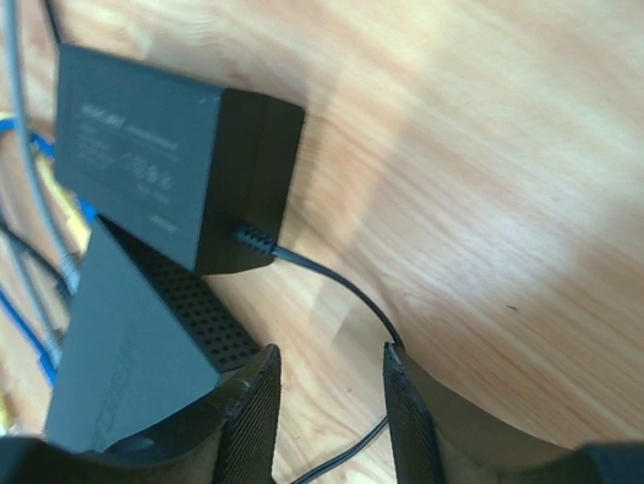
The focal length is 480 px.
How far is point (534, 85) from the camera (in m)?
0.114
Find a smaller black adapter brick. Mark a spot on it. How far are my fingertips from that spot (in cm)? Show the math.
Where the fingertips would meet: pixel (332, 355), depth ≈ 14.9 cm
Smaller black adapter brick: pixel (183, 158), depth ≈ 14.5 cm
Forward = object depth - fingertip depth = 14.5 - 14.9 = -0.4 cm
Right of the fingertips ≈ -4.6 cm
Down from the fingertips ≈ -6.1 cm
Straight-line distance = √(forward² + right² + down²) = √((-0.4)² + (-4.6)² + (-6.1)²) = 7.7 cm
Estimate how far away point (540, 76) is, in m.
0.113
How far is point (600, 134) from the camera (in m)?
0.107
